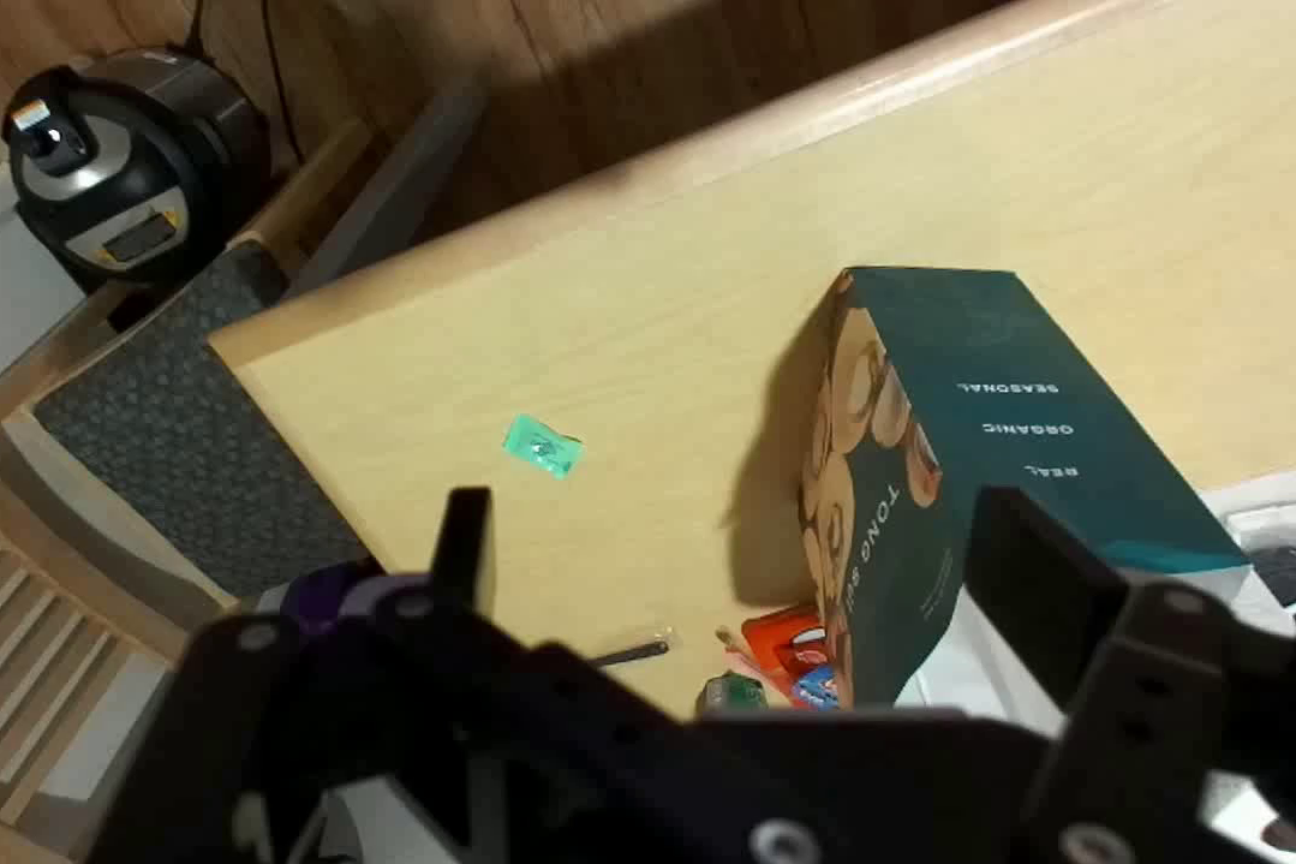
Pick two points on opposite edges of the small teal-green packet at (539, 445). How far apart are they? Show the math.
Real span ≈ 5.8 cm
Edge pixels: (509, 430), (576, 463)
Span in pixels = √((576 - 509)² + (463 - 430)²) = 75 px
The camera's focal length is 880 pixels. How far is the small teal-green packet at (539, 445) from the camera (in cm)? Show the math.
Distance from the camera = focal length × real span / span in pixels = 880 × 5.8 / 75 = 68.1 cm
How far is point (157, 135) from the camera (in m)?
1.120
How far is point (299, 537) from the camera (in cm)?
115.3
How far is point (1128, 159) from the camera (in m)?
0.524
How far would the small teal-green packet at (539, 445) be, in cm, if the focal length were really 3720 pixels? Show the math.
Distance from the camera = focal length × real span / span in pixels = 3720 × 5.8 / 75 = 287.7 cm
